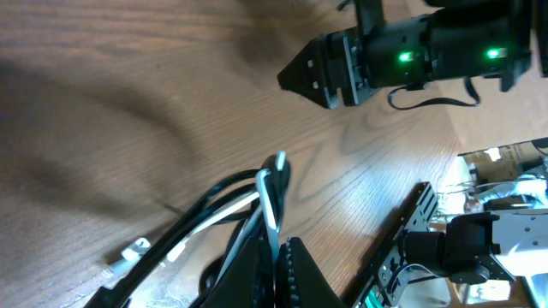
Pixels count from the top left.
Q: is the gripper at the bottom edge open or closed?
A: it looks closed, or very nearly, with its black fingers close together.
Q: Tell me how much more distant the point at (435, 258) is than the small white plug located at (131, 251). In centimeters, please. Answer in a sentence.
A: From the camera, the point at (435, 258) is more distant than the small white plug located at (131, 251) by 18.2 cm.
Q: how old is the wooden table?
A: can't tell from a photo
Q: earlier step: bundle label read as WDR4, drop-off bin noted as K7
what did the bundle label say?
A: the bundle label was read as WDR4.
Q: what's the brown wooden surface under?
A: a bunch of black and white cables
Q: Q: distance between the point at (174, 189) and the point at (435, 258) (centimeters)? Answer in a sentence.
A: The straight-line distance between the point at (174, 189) and the point at (435, 258) is 39.0 cm.
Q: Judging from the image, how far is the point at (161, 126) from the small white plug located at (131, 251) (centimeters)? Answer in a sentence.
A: A string stretched from the point at (161, 126) to the small white plug located at (131, 251) would measure 11.7 cm.
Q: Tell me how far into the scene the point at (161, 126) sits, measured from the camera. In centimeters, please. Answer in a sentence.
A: Along the camera's viewing axis, the point at (161, 126) is 27.3 cm out.
